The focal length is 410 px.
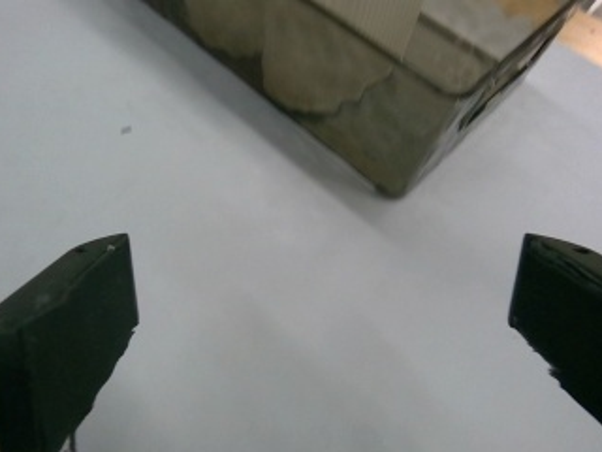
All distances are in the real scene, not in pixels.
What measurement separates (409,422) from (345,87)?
0.148m

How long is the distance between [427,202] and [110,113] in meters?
0.185

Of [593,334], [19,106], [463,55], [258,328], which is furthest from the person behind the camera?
[19,106]

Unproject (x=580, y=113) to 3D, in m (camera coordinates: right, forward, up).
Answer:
(0.179, 0.267, 0.072)

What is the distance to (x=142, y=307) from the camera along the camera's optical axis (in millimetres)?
180

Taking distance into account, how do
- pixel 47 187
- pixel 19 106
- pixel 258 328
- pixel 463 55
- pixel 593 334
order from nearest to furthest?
pixel 593 334, pixel 463 55, pixel 258 328, pixel 47 187, pixel 19 106

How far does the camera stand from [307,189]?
21.9cm

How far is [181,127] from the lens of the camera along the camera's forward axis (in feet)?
0.753

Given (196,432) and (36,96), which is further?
(36,96)

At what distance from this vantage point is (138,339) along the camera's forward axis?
0.570 ft

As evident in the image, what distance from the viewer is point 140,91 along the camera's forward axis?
23.9 centimetres

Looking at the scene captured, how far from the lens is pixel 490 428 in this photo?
0.568ft

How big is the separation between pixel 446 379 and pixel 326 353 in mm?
54

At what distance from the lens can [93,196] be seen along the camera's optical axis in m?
0.204

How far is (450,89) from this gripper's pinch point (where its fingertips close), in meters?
0.085

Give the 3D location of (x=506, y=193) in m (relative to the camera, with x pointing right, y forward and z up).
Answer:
(0.114, 0.231, 0.018)

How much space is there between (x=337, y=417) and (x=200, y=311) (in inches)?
2.90

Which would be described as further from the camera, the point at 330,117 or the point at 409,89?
the point at 330,117

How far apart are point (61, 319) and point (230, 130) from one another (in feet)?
0.594

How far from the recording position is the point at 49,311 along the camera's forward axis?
62 millimetres

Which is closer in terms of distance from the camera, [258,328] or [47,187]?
[258,328]

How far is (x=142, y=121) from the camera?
229 mm

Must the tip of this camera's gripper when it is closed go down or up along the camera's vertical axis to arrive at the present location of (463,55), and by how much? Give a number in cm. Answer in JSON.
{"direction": "up", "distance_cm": 7.1}

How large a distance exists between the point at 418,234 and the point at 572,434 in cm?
10.6

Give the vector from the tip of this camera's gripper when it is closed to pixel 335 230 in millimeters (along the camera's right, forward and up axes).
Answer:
(13, 96, 4)

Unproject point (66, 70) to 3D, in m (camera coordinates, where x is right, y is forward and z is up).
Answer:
(-0.142, 0.241, 0.094)

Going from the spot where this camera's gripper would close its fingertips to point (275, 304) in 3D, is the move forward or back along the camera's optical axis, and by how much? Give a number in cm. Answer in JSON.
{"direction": "forward", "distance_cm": 7.5}
